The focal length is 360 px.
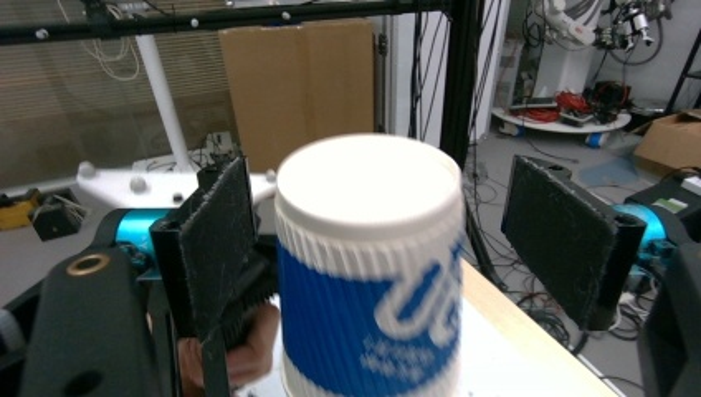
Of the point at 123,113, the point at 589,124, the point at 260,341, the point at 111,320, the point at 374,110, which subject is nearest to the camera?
the point at 111,320

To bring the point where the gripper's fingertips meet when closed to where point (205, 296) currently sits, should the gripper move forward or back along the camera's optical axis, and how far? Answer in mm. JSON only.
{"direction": "back", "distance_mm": 38}

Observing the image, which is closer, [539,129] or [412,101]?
[412,101]

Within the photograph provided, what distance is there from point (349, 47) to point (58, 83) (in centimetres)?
163.5

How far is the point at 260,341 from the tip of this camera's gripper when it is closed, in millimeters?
159

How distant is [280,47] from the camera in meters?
1.651

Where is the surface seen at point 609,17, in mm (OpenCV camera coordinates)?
(1757, -1227, 2424)

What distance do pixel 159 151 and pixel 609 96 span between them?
329.2 centimetres

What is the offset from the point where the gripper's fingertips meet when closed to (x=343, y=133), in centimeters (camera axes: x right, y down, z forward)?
(-5.0, -35.5, 182.7)

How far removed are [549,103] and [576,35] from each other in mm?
485

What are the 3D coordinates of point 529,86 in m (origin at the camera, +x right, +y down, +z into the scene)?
(1.405, -0.871, 2.805)

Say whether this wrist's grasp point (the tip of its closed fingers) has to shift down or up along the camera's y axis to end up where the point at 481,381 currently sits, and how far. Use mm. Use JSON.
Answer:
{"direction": "down", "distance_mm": 222}

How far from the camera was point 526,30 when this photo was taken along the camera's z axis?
277.1 cm

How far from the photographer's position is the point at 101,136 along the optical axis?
7.230 ft

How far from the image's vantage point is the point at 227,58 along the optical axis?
5.325 ft

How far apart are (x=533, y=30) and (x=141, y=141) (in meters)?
2.897

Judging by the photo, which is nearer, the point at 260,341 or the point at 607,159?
the point at 260,341

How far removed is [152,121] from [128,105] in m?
0.163

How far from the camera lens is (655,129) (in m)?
2.041

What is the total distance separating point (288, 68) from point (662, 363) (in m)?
1.800

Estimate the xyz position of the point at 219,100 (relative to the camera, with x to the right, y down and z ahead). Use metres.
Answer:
(-0.826, -0.614, 2.251)

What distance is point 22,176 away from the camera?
208.1cm

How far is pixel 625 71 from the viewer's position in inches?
110.48

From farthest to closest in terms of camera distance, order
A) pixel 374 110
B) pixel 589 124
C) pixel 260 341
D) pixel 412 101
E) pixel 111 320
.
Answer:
pixel 589 124, pixel 374 110, pixel 412 101, pixel 260 341, pixel 111 320

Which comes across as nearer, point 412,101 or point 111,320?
point 111,320

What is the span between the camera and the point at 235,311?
185 millimetres

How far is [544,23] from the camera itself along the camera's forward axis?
243.7cm
